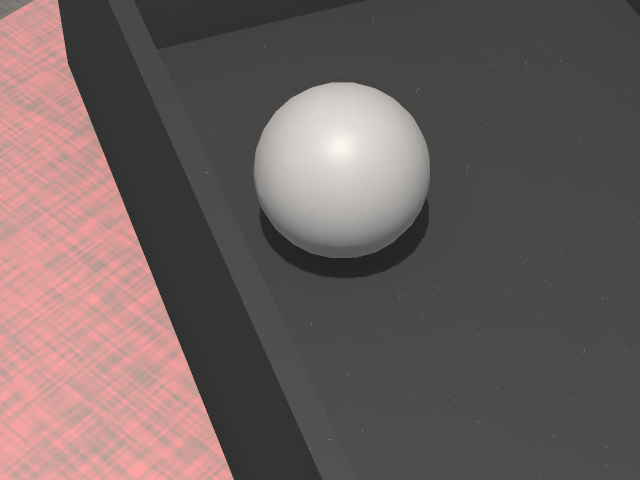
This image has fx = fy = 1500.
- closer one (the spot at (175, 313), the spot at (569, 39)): The spot at (175, 313).
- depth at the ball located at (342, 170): 0.536m.
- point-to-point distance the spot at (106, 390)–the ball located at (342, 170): 0.117m.
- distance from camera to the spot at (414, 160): 0.549m.
